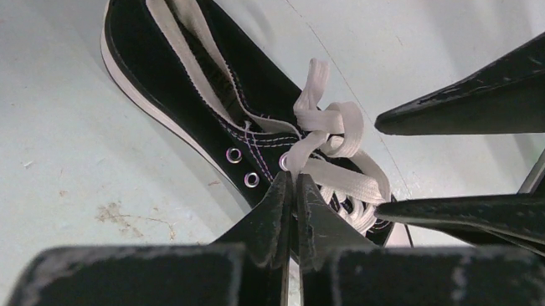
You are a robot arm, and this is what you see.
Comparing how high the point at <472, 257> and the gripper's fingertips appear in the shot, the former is lower.
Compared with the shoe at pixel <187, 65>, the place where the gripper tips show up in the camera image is lower.
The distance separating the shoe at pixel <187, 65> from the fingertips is 0.065 metres.
